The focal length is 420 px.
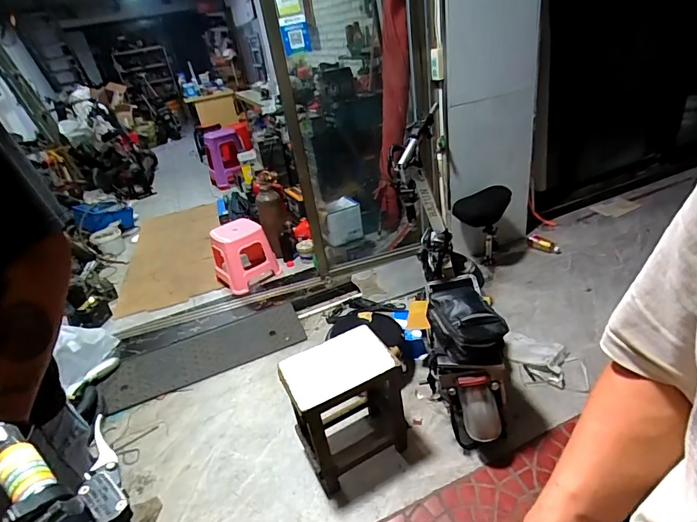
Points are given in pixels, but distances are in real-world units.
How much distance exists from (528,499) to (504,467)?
10.7 centimetres

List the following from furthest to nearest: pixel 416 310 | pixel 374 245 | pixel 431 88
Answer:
pixel 374 245
pixel 431 88
pixel 416 310

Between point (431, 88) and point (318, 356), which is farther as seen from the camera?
point (431, 88)

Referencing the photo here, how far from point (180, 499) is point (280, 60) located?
193.2 cm

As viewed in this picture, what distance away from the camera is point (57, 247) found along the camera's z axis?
1.912 feet

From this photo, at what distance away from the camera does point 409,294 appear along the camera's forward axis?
2.217 metres

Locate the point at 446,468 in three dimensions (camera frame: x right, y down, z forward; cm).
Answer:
(32.0, 67.9, 135.9)

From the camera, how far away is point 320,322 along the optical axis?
2119 millimetres

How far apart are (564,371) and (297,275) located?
1.434 meters

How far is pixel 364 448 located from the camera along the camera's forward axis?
136.9 cm

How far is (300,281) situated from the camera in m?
2.347

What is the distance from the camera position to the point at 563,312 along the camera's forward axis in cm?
192.6

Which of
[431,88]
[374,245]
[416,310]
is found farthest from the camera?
[374,245]

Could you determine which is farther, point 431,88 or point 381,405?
point 431,88

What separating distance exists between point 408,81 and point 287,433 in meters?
2.222

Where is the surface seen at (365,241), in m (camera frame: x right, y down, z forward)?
(0.111, -0.126, 2.697)

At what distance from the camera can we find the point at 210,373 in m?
1.898

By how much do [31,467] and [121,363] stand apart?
1.676 metres

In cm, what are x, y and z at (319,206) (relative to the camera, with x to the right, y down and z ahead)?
(-16.0, -30.0, 226.9)

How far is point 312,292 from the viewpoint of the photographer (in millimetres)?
2252

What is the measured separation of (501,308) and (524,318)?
0.121m

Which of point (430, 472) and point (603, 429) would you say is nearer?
point (603, 429)

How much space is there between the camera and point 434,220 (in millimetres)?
1753
